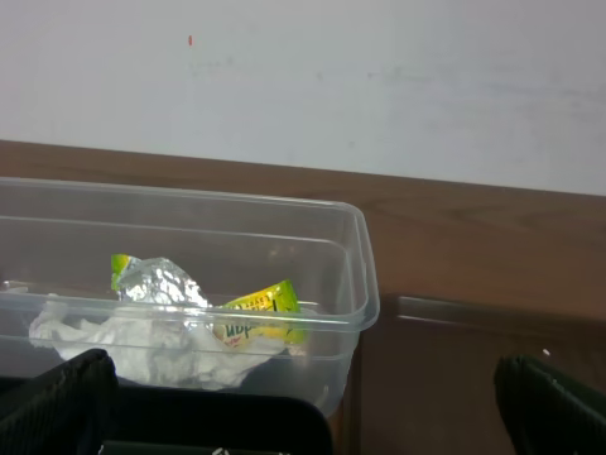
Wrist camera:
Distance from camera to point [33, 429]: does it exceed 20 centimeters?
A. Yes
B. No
B

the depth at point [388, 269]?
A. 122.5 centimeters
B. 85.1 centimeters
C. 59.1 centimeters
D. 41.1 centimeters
D

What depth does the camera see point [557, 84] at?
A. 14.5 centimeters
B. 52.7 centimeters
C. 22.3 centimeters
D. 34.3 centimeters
B

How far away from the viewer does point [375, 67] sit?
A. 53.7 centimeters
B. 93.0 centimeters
A

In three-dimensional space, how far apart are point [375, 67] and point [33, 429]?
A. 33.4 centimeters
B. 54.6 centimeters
B

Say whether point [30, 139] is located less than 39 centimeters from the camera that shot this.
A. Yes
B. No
B

